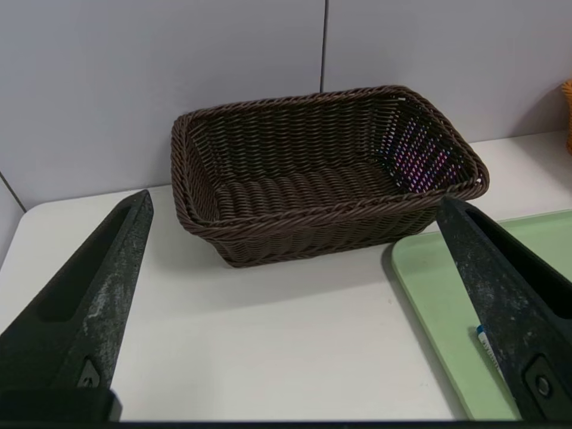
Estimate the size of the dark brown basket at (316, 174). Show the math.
True span ≈ 29.6 cm
Edges: (174, 194), (471, 150)
Span in the image = √((471 − 174)² + (194 − 150)²) = 300 px
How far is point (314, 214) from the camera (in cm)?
33.6
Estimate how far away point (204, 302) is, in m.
0.39
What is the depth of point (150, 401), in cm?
32.3
